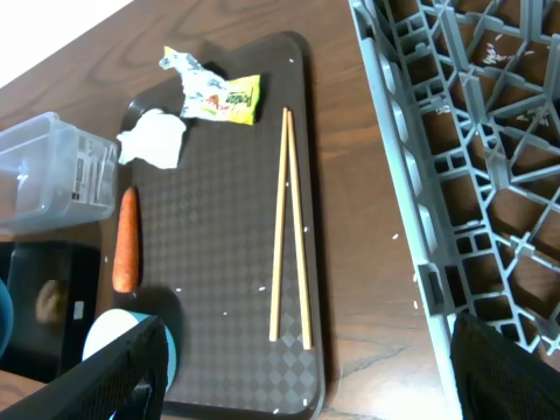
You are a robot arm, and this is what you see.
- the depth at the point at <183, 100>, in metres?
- 0.504 m
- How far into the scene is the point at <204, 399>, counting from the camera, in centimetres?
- 41.2 cm
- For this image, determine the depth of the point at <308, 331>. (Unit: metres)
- 0.351 m
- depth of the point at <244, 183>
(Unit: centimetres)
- 42.8 cm
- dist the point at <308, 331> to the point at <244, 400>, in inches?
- 4.1 in
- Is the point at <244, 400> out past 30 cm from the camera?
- yes
